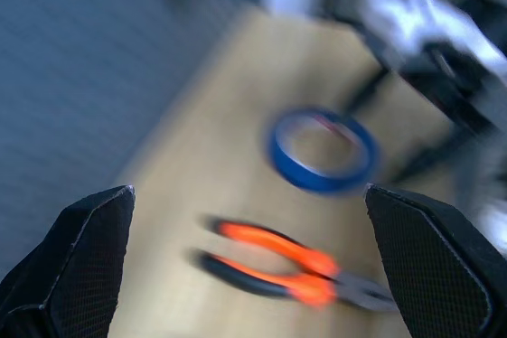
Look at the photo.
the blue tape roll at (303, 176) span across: 0.107 m
